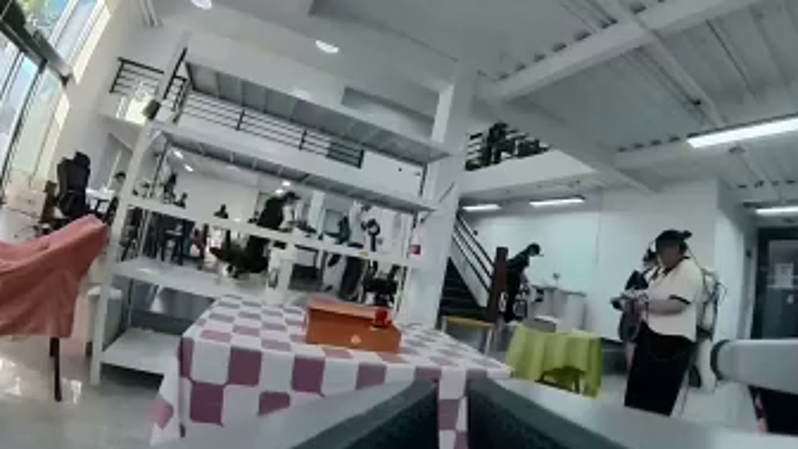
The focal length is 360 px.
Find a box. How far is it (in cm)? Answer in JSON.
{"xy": [362, 333], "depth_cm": 83.9}
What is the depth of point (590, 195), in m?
5.589
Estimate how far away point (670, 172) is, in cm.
458.6
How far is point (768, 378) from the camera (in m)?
0.151
